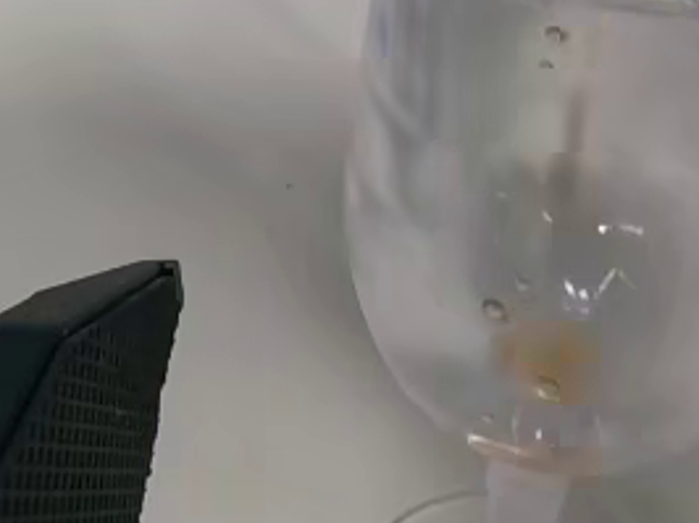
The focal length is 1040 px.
Give me the depth of the point at (143, 469).

0.094 metres.

Find the distance between the point at (303, 490) and the camera.

0.257 metres.

Distance of the point at (274, 203) from camera < 0.5 metres? Return a boolean.

True

The point at (303, 490) from the point at (140, 293), distance?

0.172 metres.

